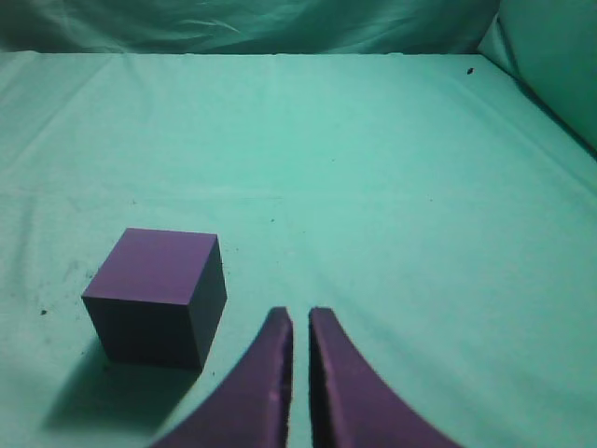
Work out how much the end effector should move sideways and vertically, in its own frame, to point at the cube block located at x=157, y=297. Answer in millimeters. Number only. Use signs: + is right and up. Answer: [-66, -59]
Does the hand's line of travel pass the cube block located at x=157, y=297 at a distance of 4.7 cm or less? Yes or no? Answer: No
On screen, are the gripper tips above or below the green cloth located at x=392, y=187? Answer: Below
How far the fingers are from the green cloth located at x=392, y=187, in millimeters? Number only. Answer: 281
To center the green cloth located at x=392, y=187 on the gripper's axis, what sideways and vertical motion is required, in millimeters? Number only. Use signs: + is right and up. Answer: [86, -72]
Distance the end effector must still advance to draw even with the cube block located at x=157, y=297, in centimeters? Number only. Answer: 8.7
